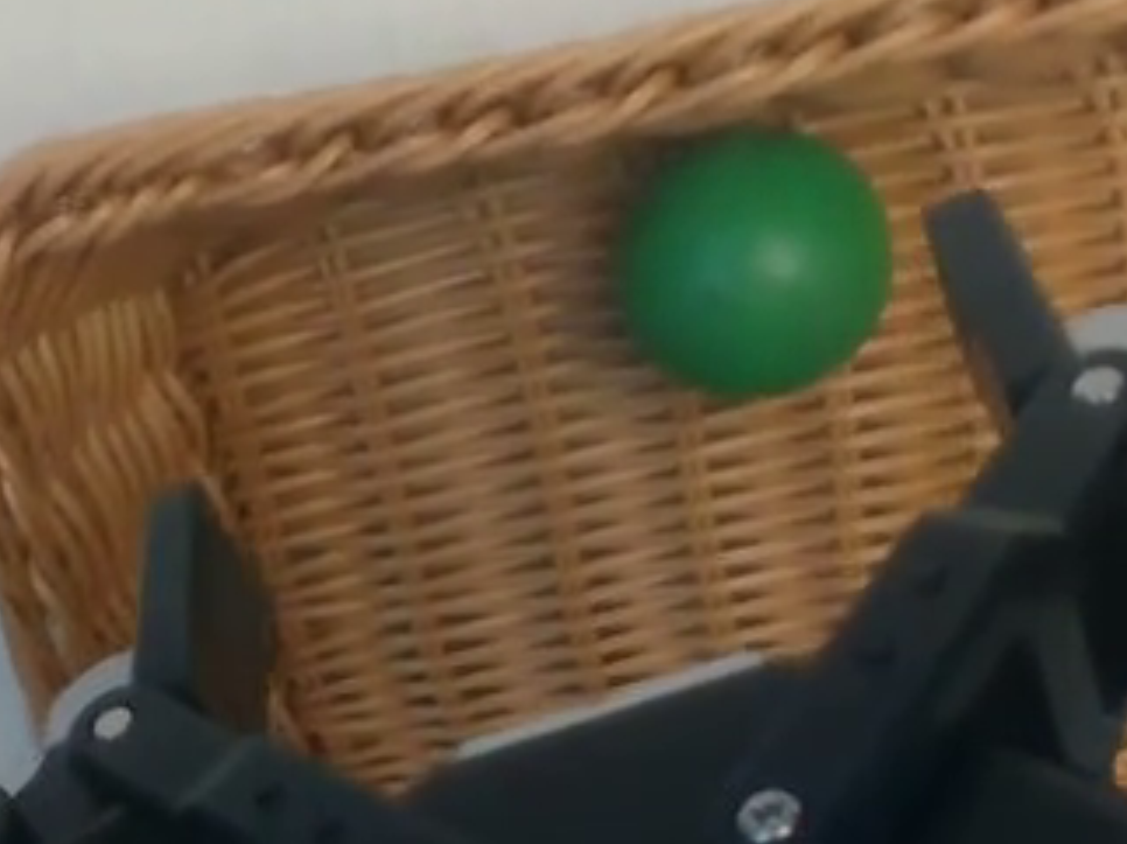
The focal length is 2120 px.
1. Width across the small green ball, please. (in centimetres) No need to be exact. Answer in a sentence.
Edge to edge, the small green ball spans 5 cm.
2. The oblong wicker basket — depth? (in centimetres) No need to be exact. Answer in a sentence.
The distance from the camera to the oblong wicker basket is 38 cm.
